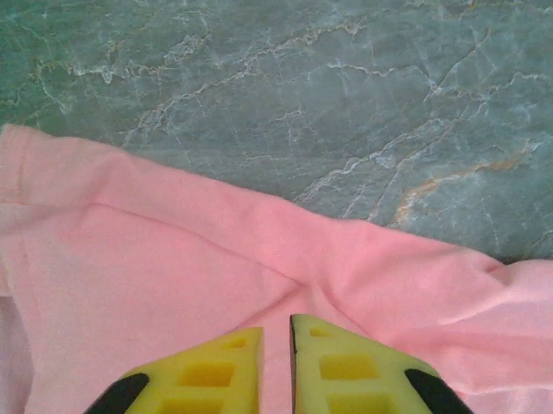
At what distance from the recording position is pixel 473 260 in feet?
0.570

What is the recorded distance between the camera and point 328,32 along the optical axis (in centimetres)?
17.3

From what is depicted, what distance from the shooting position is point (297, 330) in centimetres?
8.1

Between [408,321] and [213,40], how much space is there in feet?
0.565

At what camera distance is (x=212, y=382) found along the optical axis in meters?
0.071

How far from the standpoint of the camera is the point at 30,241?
0.159 metres

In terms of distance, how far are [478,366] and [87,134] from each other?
228mm

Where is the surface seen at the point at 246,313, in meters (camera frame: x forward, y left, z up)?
(0.166, 0.013, -0.052)

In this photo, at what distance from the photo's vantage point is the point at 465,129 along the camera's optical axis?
17.7 centimetres

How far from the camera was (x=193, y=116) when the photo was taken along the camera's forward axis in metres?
0.167

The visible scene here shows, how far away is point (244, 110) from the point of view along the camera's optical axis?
0.169m

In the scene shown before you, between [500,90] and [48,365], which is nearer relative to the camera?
[48,365]

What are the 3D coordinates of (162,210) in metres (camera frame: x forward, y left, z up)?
(0.164, 0.053, -0.001)

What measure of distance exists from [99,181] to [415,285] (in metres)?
0.165

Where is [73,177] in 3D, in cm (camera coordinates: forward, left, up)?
(16.2, 9.5, 1.5)

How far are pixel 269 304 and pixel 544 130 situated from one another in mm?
173

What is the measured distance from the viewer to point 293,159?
0.558 ft
